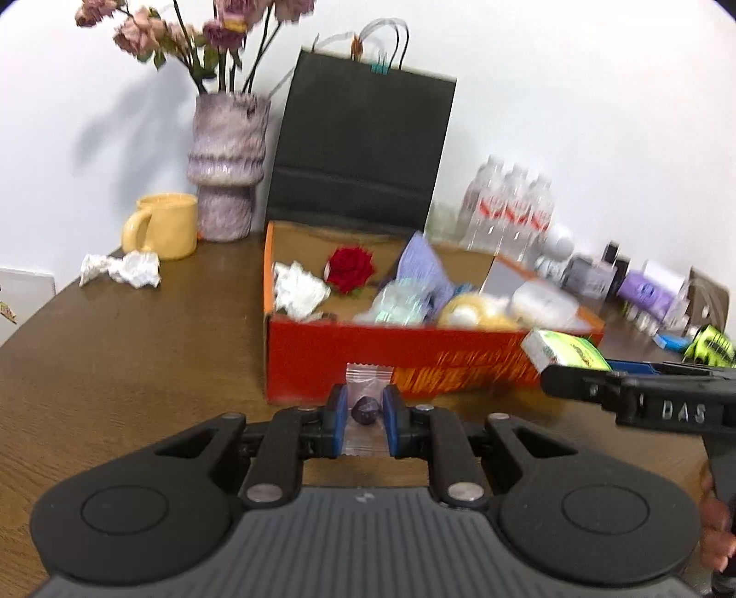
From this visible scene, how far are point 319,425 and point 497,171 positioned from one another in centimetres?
64.5

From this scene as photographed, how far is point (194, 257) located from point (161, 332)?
19.8 centimetres

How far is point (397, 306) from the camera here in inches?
11.31

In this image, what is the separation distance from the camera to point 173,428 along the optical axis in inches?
7.41

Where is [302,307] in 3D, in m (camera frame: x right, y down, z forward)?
(-0.062, -0.001, 0.337)

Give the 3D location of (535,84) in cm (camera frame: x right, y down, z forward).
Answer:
(36.0, -47.2, 54.6)

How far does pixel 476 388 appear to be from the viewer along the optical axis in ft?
0.91

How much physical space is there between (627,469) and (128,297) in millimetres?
413

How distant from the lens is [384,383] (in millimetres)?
132

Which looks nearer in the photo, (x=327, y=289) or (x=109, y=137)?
(x=327, y=289)

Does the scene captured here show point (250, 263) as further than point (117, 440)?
Yes

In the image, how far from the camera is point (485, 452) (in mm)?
88

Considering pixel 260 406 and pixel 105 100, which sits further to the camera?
pixel 105 100

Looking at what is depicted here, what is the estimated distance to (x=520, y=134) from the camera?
59.8 centimetres

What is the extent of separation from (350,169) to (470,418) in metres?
0.40

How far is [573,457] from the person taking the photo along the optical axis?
0.07 meters

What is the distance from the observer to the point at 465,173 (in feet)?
2.07

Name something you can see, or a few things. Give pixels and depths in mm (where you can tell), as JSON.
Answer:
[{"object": "vase", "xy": [228, 168], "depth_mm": 461}, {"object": "yellow mug", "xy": [163, 225], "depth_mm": 395}, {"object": "crumpled tissue", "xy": [122, 268], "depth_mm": 333}, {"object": "clear-wrapped candy", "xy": [365, 406]}, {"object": "red cardboard box", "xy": [413, 363], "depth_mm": 239}]
